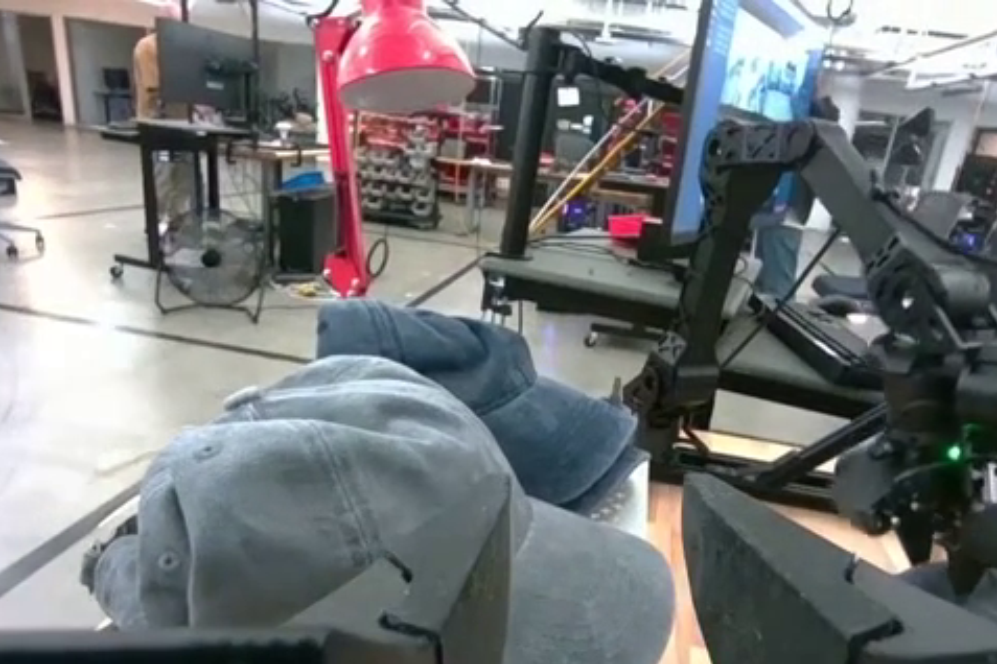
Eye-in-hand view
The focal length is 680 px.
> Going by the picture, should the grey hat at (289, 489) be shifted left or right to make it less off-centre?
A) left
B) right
B
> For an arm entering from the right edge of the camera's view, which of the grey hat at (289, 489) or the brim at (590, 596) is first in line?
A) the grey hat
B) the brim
B
